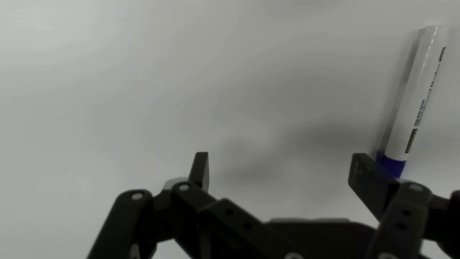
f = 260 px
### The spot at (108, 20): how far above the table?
Approximately 0.0 in.

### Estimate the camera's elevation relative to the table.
Approximately 8.0 in.

